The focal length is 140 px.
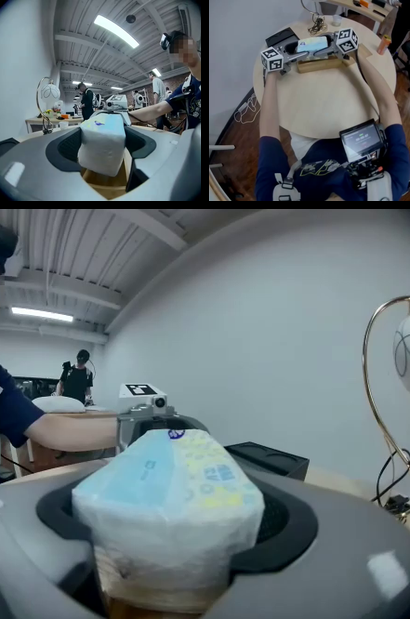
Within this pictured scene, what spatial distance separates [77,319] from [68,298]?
860mm

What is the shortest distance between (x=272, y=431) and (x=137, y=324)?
214.8 centimetres

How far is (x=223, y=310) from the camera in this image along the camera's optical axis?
0.962m

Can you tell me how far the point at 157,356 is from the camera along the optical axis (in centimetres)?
145.9

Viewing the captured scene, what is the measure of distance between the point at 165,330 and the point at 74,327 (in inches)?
121.34

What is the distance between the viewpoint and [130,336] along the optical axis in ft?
5.948

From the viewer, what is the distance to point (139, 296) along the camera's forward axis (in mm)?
1536

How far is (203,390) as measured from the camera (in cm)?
115.2

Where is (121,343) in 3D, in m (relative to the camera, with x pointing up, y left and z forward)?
(1.264, 1.418, 2.004)

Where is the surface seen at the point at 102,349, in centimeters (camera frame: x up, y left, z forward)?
(170.2, 258.3, 276.5)

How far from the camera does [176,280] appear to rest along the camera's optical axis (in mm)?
1171

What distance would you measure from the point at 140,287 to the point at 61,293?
54.12 inches

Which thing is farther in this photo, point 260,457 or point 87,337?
point 87,337

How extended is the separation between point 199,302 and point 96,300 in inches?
79.84

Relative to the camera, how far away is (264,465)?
34.9 cm

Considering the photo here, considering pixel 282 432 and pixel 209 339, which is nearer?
pixel 282 432

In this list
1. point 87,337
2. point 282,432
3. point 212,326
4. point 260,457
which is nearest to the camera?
point 260,457

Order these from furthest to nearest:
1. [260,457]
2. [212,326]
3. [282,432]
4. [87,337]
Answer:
1. [87,337]
2. [212,326]
3. [282,432]
4. [260,457]

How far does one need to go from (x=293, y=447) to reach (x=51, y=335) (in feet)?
15.588

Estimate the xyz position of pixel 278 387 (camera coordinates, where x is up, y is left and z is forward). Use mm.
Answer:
(151, -454, 845)

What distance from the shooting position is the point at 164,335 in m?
1.368

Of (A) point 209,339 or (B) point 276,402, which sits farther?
(A) point 209,339

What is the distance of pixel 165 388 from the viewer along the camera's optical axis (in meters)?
1.427
